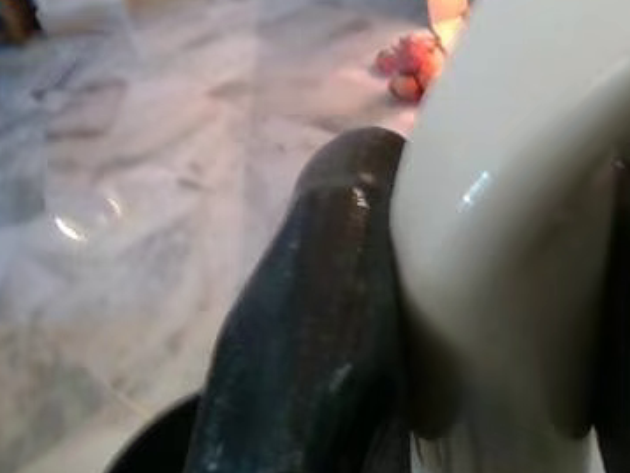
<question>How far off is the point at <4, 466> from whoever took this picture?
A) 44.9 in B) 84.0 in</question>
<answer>A) 44.9 in</answer>
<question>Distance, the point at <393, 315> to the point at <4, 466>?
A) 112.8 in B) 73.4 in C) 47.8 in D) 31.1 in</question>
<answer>C) 47.8 in</answer>
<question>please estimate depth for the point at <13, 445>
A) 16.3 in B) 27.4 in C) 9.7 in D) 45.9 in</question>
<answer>D) 45.9 in</answer>
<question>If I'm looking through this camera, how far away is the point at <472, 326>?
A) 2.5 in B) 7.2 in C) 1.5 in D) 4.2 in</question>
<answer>A) 2.5 in</answer>
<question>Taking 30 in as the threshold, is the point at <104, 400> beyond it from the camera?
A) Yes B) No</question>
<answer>A) Yes</answer>
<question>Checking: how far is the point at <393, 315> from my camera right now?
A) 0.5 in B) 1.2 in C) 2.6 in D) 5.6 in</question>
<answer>C) 2.6 in</answer>
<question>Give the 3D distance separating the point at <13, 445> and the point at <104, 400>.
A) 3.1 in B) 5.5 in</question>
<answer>B) 5.5 in</answer>
